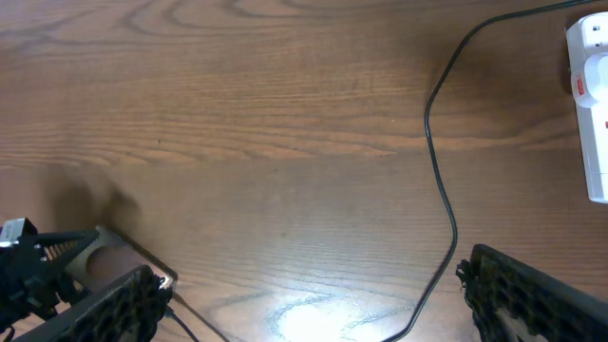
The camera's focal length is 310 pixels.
**Say the depth of the spot at [449, 194]. Report lengths in meters.**
From the viewpoint of this photo, the spot at [449, 194] is 0.374 m away.

**Which object, the spot at [158, 130] or the spot at [55, 302], has more distance to the camera?**
Looking at the spot at [158, 130] and the spot at [55, 302], the one further back is the spot at [158, 130].

**Q: distance between the spot at [55, 302] and the spot at [388, 263], in meters?**
The direct distance between the spot at [55, 302] and the spot at [388, 263] works out to 0.421 m.

**Work out how far the spot at [430, 152] is from the spot at [48, 63]. Report lengths in meters.**
The distance from the spot at [430, 152] to the spot at [48, 63] is 0.679 m.

**How far is the spot at [48, 63] from me, looking through this camera, in meters?**
The camera is separated from the spot at [48, 63] by 0.566 m.

